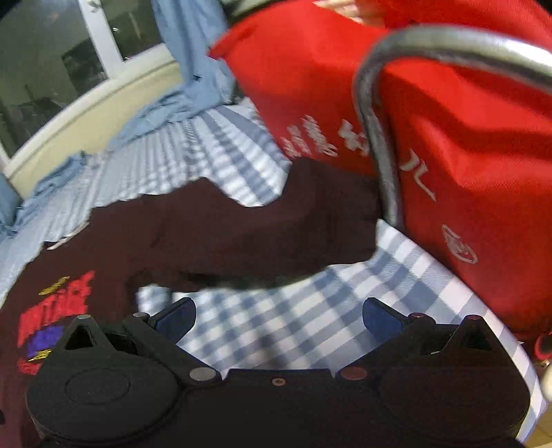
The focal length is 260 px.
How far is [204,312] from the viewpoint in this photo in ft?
0.847

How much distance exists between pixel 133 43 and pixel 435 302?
1.525m

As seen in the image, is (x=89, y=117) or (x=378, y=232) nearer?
(x=378, y=232)

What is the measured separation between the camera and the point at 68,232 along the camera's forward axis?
504 mm

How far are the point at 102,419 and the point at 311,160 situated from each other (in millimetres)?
282

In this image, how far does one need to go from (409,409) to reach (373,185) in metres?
0.234

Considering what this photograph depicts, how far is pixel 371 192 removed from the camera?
0.251m

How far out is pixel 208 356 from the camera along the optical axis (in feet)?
0.726

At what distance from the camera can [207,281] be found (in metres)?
0.284

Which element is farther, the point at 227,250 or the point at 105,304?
the point at 105,304

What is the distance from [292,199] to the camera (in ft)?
0.895

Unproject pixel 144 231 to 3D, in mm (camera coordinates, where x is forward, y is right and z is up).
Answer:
(363, -209, 10)

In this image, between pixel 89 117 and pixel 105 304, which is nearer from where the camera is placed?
pixel 105 304

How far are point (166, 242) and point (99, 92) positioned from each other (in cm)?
115.3

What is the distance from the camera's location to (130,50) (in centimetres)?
88.4

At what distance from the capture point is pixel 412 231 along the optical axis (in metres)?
0.230

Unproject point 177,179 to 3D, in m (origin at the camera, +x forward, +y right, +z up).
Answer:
(0.481, -0.203, 0.118)
